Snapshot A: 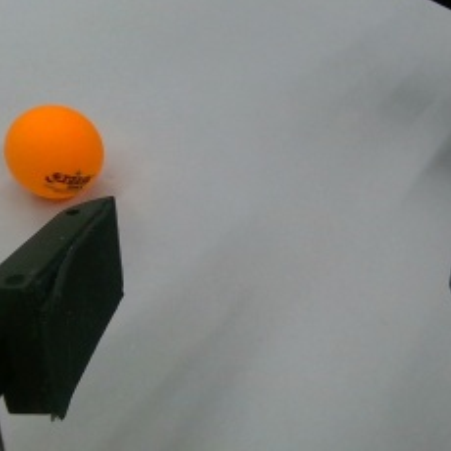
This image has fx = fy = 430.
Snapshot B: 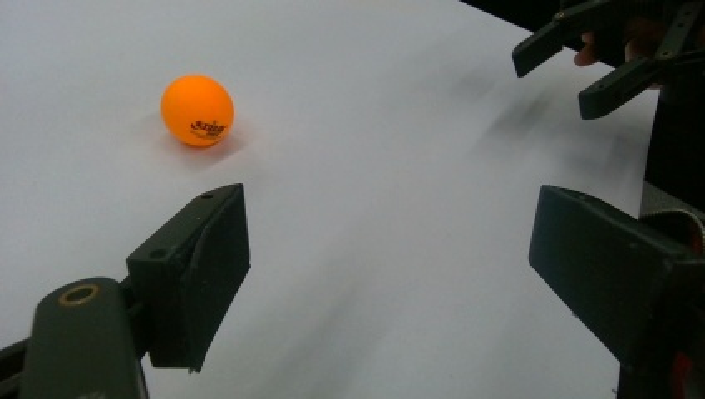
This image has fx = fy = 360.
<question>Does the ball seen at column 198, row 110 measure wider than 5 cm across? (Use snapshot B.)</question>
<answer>No.</answer>
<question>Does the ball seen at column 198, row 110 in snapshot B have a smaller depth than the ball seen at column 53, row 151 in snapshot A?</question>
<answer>No.</answer>
